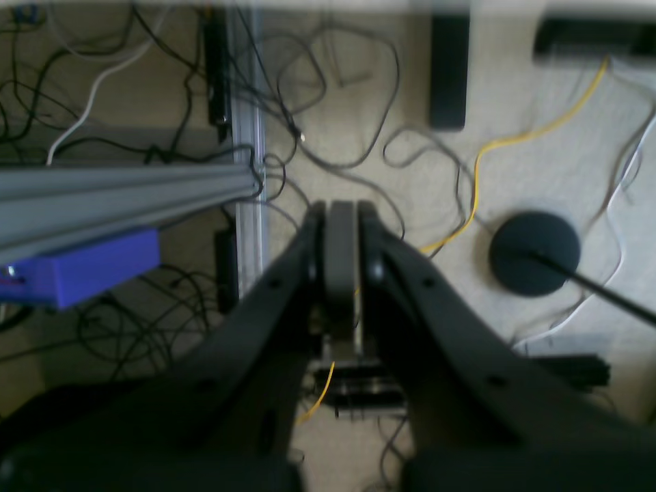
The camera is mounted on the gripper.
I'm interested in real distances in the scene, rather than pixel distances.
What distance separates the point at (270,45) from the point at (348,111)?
212 mm
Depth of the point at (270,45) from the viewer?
802 mm
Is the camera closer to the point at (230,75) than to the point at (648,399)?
yep
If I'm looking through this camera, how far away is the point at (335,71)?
810 mm
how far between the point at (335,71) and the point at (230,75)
221 mm
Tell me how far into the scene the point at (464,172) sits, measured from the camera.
845 mm
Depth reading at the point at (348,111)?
828 mm
